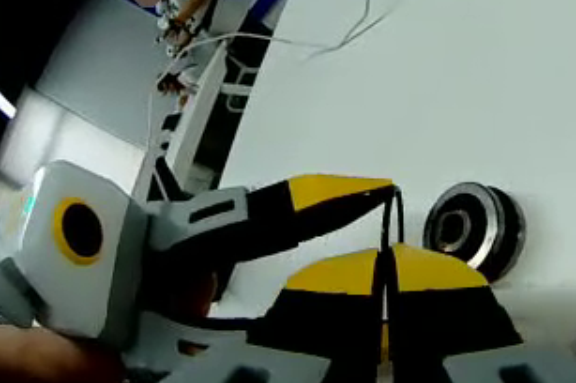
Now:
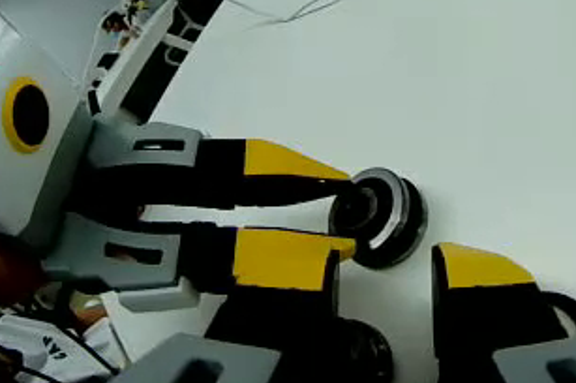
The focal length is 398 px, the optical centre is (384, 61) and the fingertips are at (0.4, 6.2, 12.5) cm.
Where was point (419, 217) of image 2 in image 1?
[516, 224]
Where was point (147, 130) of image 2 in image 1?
[198, 202]
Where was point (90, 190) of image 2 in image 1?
[159, 273]
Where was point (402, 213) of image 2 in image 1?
[498, 224]
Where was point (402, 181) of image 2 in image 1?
[490, 190]
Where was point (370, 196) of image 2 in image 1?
[462, 215]
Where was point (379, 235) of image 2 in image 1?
[479, 252]
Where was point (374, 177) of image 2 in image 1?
[461, 193]
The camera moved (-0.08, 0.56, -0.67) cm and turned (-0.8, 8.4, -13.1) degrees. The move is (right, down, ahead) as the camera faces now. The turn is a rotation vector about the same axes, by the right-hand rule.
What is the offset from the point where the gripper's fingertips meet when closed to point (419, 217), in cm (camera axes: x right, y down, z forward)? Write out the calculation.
Same point in image 1: (516, 224)
Lens distortion: too large to triangulate
Depth by eye ≈ 15.5 cm
Right of the camera ≈ 1.4 cm
Down from the camera ≈ 6.5 cm
From the fingertips = (right, down, depth) − fingertips = (1.4, 6.5, 15.5) − (0.4, 6.2, 12.5) = (1.0, 0.3, 3.0) cm
Is that point where the fingertips would close? no
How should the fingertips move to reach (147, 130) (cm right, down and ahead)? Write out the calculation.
Same point in image 1: (198, 202)
Lens distortion: too large to triangulate
Depth by eye ≈ 16.2 cm
Right of the camera ≈ -11.2 cm
Down from the camera ≈ 3.3 cm
From the fingertips = (right, down, depth) − fingertips = (-11.2, 3.3, 16.2) − (0.4, 6.2, 12.5) = (-11.6, -2.9, 3.7) cm
Is that point where the fingertips would close? no
